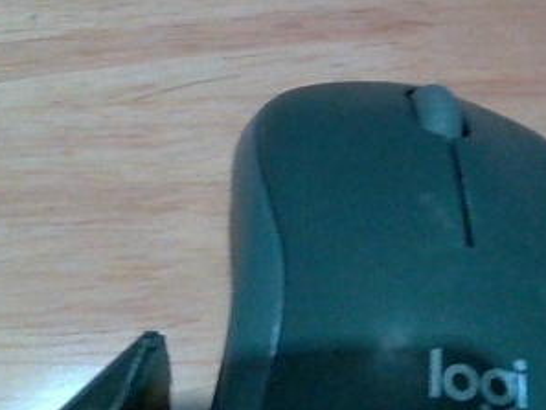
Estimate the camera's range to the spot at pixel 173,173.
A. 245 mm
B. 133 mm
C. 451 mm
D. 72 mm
B
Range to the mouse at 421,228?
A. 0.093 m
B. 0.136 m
A
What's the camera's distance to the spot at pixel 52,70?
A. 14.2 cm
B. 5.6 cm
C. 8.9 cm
A
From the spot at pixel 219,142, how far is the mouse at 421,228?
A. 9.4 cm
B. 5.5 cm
B
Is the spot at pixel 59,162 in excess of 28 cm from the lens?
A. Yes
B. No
B
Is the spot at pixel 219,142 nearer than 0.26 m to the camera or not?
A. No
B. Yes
B
